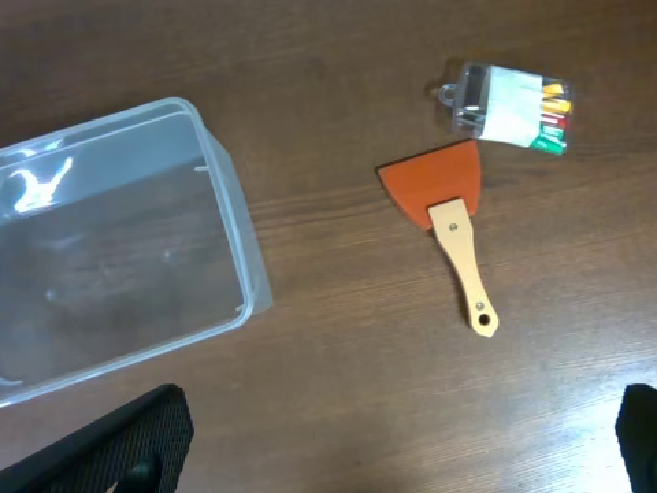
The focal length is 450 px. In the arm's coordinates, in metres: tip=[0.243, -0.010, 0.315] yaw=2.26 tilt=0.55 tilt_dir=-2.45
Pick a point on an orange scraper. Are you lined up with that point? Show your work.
Orange scraper: pixel (433, 180)
Going straight down, the gripper lands at: (398, 323)
Offset right in the picture ≈ 0.032 m
Offset up in the picture ≈ 0.137 m
Picture right, in the arm's axes = (cos(yaw), sin(yaw)) = (cos(2.26), sin(2.26)) = (-0.636, 0.772)
Picture up, in the arm's axes = (-sin(yaw), cos(yaw)) = (-0.772, -0.636)
Move = offset right × picture right + offset up × picture up = 0.032 × (-0.636, 0.772) + 0.137 × (-0.772, -0.636) = (-0.126, -0.062) m
Target = tip + move = (0.243, -0.010) + (-0.126, -0.062) = (0.117, -0.072) m
Length of the move = √((-0.126)² + (-0.062)²) = 0.140 m
Lined up (within 0.02 m)? 0.140 ≥ 0.02, so no
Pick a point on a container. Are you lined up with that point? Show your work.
Container: pixel (114, 266)
Going straight down, the gripper lands at: (398, 323)
Offset right in the picture ≈ -0.276 m
Offset up in the picture ≈ 0.051 m
Picture right, in the arm's axes = (cos(yaw), sin(yaw)) = (cos(2.26), sin(2.26)) = (-0.636, 0.772)
Picture up, in the arm's axes = (-sin(yaw), cos(yaw)) = (-0.772, -0.636)
Move = offset right × picture right + offset up × picture up = -0.276 × (-0.636, 0.772) + 0.051 × (-0.772, -0.636) = (0.136, -0.246) m
Target = tip + move = (0.243, -0.010) + (0.136, -0.246) = (0.379, -0.256) m
Length of the move = √(0.136² + (-0.246)²) = 0.281 m
Lined up (within 0.02 m)? 0.281 ≥ 0.02, so no
